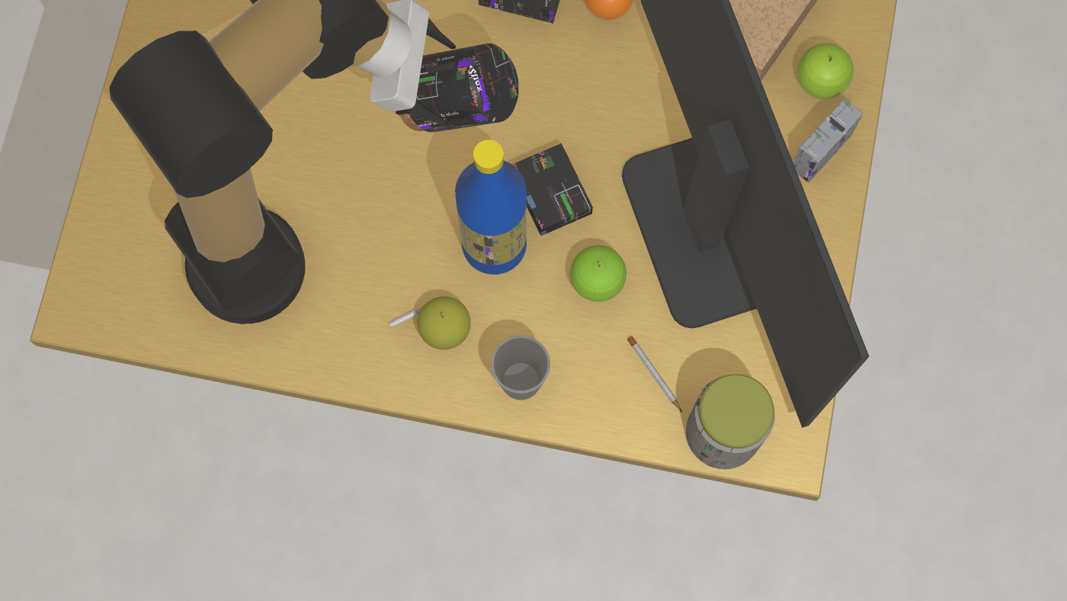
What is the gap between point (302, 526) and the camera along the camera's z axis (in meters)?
2.548

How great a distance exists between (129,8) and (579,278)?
0.654m

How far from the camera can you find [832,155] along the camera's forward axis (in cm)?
194.2

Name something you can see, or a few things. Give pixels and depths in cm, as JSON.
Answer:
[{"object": "jar", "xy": [730, 421], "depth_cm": 173.4}, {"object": "box", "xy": [827, 139], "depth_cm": 188.2}]

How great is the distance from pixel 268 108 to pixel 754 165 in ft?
2.099

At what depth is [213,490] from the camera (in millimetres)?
2562

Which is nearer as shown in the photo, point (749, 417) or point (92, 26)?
point (749, 417)

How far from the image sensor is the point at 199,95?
56.69 inches

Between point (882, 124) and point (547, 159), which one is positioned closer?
point (547, 159)

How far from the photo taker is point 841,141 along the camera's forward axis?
1.916 m

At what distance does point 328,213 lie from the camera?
76.08 inches

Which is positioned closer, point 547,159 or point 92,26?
point 547,159

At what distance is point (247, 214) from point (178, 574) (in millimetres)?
1030

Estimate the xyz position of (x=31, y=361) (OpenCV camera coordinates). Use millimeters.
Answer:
(-800, 98, 2615)

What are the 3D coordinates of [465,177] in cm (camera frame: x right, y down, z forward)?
(-7.2, -12.9, 172.2)

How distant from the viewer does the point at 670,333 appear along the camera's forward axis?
6.218ft

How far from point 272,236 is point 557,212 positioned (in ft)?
1.109

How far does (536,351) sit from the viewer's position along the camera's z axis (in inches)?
72.06
